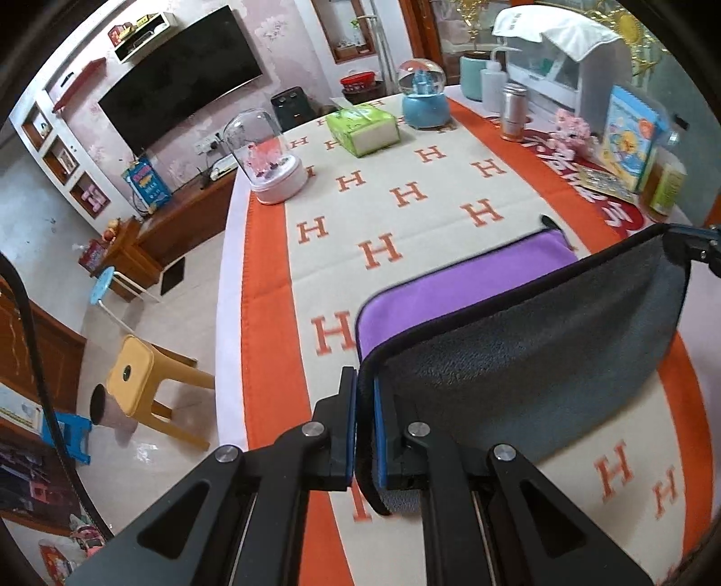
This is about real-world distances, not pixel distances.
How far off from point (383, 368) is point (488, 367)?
0.205 ft

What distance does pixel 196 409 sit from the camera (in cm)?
114.8

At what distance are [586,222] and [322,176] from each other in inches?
17.33

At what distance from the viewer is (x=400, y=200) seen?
1.228ft

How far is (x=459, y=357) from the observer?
13.9 cm

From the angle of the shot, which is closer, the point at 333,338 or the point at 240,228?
the point at 333,338

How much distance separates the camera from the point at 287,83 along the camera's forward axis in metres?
1.367

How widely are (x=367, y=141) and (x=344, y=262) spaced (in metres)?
0.263

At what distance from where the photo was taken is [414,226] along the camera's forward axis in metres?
0.343

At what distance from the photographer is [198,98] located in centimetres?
119.7

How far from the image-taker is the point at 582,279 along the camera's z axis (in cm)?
13.2

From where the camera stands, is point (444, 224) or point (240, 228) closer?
point (444, 224)

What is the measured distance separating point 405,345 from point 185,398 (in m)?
1.491

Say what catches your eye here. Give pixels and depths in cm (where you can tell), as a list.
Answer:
- worktop (406, 193): 38.0 cm
- yellow stool (140, 378): 75.7 cm
- towel (532, 343)

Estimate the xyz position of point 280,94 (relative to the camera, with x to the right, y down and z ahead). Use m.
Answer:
(-0.502, -1.357, 1.355)

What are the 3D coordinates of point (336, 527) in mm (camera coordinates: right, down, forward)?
(-21, 203, 193)

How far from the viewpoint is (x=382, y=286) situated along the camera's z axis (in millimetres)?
310

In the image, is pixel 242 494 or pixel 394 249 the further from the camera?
pixel 394 249
